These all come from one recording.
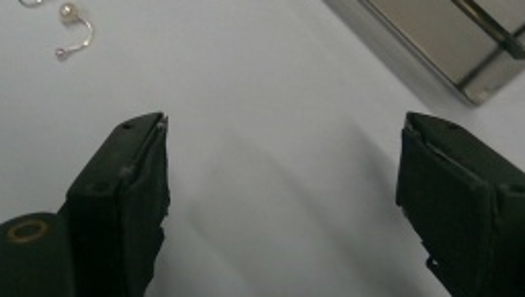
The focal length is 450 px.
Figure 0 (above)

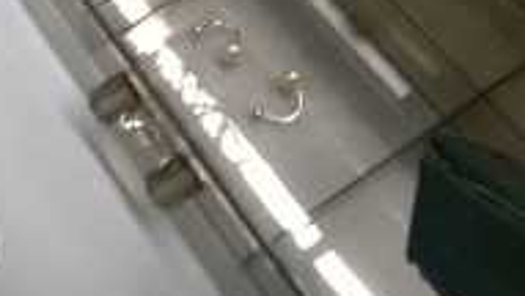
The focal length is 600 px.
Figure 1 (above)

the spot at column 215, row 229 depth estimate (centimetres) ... 15
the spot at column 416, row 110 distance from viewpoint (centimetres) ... 17
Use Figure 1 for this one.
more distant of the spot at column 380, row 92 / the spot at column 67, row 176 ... spot at column 380, row 92
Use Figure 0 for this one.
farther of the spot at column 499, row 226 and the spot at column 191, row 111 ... spot at column 191, row 111
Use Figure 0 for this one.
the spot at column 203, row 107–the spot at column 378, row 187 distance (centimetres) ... 5
